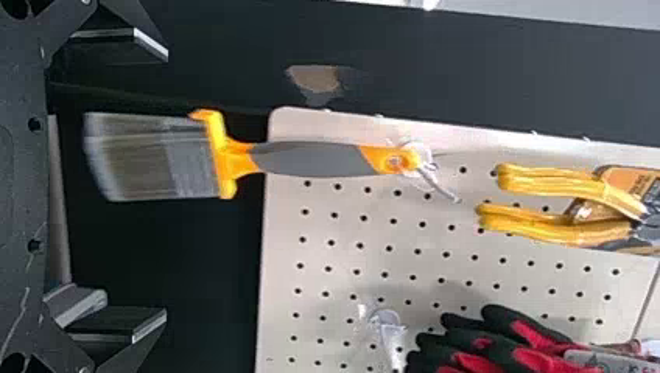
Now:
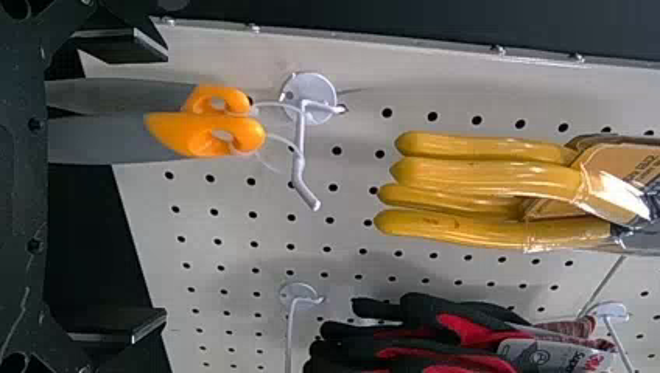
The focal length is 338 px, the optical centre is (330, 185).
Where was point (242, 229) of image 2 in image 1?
[349, 258]
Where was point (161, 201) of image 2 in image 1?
[292, 233]
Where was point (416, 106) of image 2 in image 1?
[482, 166]
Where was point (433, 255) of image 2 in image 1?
[496, 286]
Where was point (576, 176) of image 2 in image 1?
[602, 184]
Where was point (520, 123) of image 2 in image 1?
hidden
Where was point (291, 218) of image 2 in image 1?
[389, 249]
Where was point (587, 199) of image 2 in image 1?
[611, 200]
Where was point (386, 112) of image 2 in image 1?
[462, 170]
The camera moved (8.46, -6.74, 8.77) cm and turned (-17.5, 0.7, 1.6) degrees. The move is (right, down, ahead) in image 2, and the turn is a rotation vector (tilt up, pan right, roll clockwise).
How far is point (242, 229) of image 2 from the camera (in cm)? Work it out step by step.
In image 1: (349, 258)
Lens distortion: small
Without the rotation = (349, 258) rotated by (17.5, -0.7, -1.6) degrees = (345, 153)
Disparity in x = 345 − 242 = 103 px
Pixels from centre = 345 − 330 = 15 px
Depth = (focal length × move right − pixels from centre × move ahead) ÷ disparity = (338 × 8.46 − 15 × 8.77) ÷ 103 = (2859.48 − 131.55) ÷ 103 = 2727.93 ÷ 103 = 26.5 cm
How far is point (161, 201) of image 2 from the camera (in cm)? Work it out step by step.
In image 1: (292, 233)
Lens distortion: small
Without the rotation = (292, 233) rotated by (17.5, -0.7, -1.6) degrees = (288, 130)
Disparity in x = 288 − 161 = 127 px
Pixels from centre = 288 − 330 = -42 px
Depth = (focal length × move right − pixels from centre × move ahead) ÷ disparity = (338 × 8.46 − (-42) × 8.77) ÷ 127 = (2859.48 − (-368.34)) ÷ 127 = 3227.82 ÷ 127 = 25.4 cm
